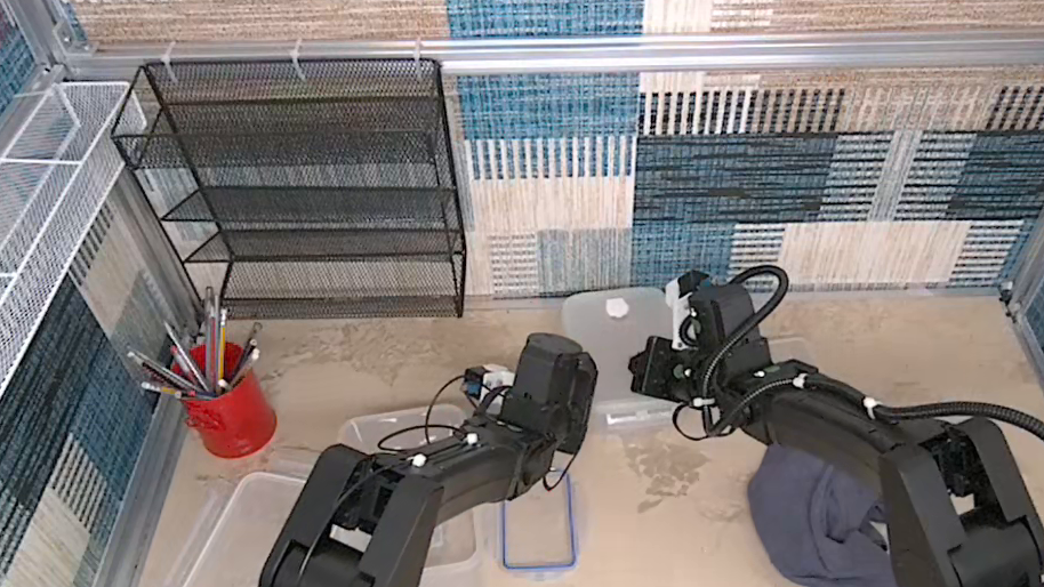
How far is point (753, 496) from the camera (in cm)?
100.5
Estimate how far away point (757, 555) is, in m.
0.975
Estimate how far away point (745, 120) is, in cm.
105.8
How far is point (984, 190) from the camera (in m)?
1.138
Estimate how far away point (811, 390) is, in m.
0.758
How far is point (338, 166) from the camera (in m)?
1.100
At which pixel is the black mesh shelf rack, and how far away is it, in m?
(303, 181), 1.108 m
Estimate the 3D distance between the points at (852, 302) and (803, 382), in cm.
52.9
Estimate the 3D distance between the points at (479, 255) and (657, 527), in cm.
46.0
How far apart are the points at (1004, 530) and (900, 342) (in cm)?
60.0
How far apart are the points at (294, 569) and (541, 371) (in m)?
0.320
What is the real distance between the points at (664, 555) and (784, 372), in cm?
29.2
